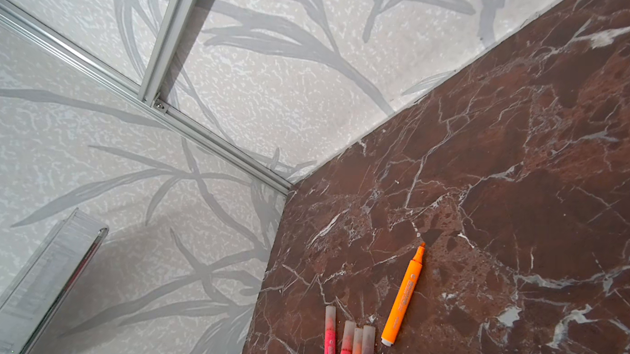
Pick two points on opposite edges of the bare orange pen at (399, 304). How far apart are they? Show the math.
Physical size ~ 12.2 cm
Endpoints: (385, 344), (423, 243)
Apparent size = sqrt((423 - 385)**2 + (344 - 243)**2) = 108 px
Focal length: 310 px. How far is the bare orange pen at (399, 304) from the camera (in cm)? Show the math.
Depth = focal length * physical size / apparent size = 310 * 12.2 / 108 = 35.0 cm
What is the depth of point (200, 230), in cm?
72.7
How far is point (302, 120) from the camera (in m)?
0.70
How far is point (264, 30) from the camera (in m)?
0.54
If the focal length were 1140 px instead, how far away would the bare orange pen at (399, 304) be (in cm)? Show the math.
Depth = focal length * physical size / apparent size = 1140 * 12.2 / 108 = 128.8 cm
